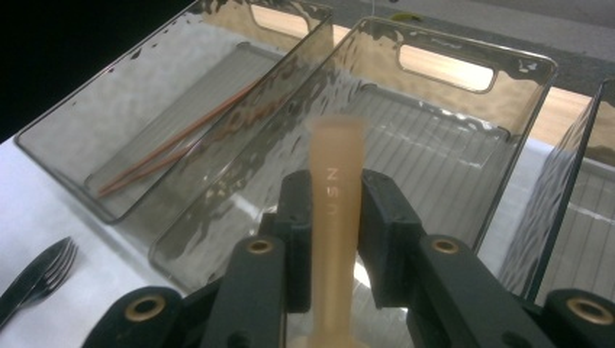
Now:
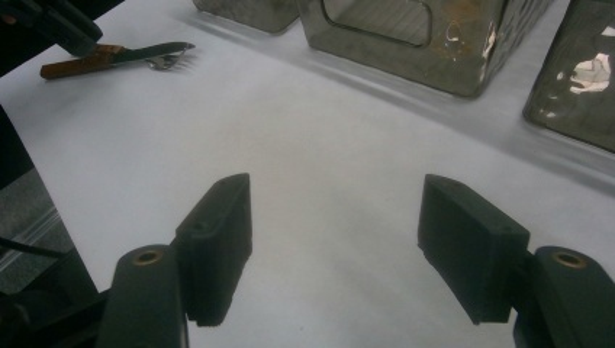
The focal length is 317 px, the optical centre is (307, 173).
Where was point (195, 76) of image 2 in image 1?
[71, 316]
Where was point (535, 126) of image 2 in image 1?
out of view
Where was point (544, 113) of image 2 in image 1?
out of view
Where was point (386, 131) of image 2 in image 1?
out of view
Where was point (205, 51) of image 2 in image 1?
[87, 269]
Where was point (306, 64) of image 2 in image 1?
hidden
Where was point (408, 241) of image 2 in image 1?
out of view
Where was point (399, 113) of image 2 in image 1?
out of view
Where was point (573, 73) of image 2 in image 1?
out of view
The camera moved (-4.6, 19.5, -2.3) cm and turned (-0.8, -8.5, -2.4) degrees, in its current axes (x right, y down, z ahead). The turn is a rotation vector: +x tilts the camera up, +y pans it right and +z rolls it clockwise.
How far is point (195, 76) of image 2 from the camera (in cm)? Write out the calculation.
Same point in image 1: (71, 316)
Lens distortion: small
With the camera's turn undone = (71, 316) rotated by (0.8, 8.5, 2.4) degrees = (133, 290)
Disparity in y = 290 - 76 = 214 px
Pixels from centre = 290 - 173 = 117 px
Depth = (focal length * move down - pixels from centre * move ahead) / disparity = (317 * 19.5 - 117 * (-2.3)) / 214 = (6181.5 - (-269.1)) / 214 = 6450.6 / 214 = 30.1 cm
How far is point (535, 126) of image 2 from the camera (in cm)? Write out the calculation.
Same point in image 1: out of view, so can't triangulate
Estimated depth ≈ 18.2 cm
